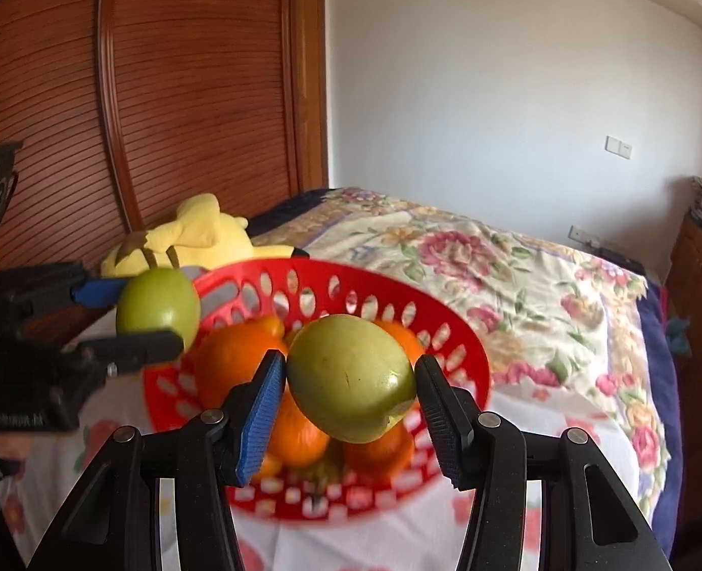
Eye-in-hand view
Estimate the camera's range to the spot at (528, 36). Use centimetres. 106.9 cm
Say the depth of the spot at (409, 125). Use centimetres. 177.1 cm
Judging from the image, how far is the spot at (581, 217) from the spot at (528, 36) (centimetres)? 110.6 cm
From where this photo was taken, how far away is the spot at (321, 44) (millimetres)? 1644 mm
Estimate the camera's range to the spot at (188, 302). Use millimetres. 146 mm
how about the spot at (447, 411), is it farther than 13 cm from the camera No
